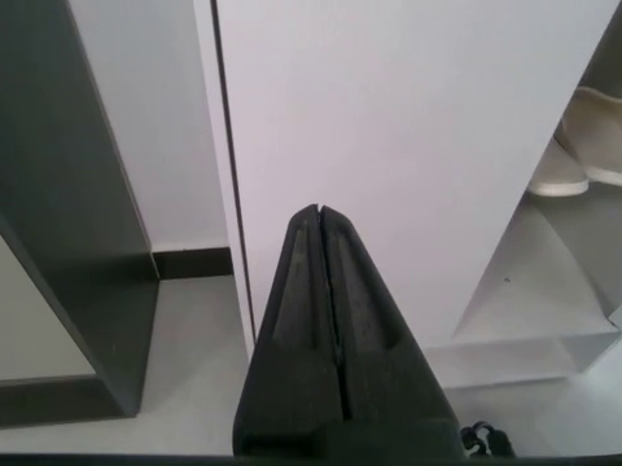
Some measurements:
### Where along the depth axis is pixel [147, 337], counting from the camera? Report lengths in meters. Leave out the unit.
0.675

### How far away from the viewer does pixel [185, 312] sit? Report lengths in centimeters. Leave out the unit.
73.8

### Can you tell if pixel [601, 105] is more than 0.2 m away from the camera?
Yes.

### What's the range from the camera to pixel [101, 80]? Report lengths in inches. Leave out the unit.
20.8

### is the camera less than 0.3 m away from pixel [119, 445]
No.

